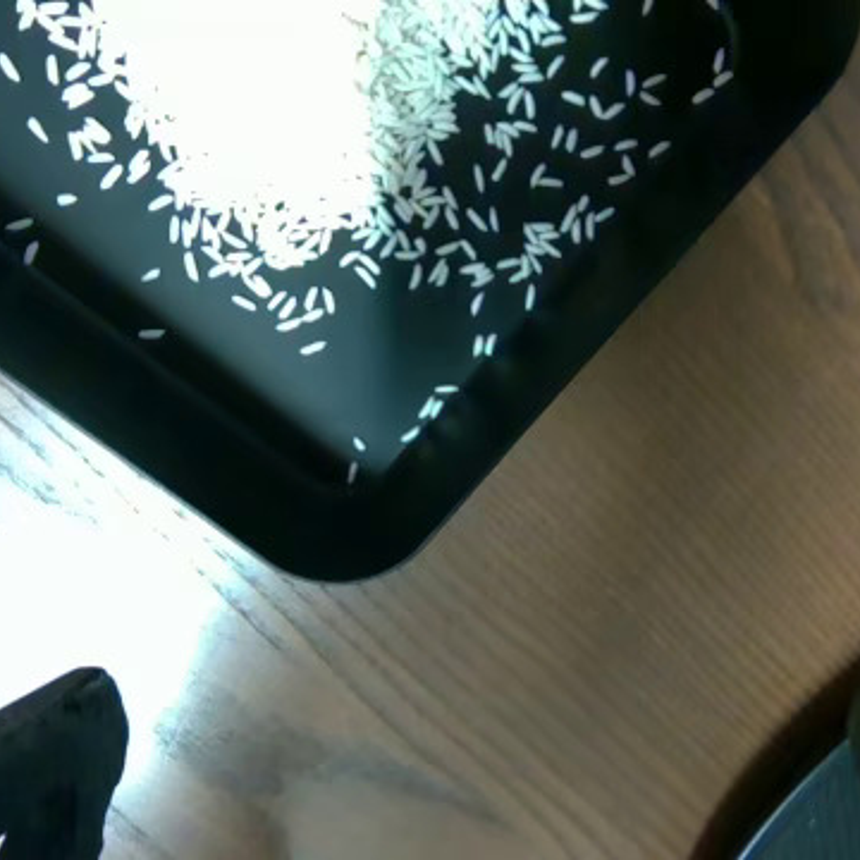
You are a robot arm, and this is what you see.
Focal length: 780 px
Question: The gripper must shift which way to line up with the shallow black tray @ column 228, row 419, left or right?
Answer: left

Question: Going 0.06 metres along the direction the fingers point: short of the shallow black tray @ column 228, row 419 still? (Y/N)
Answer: Y

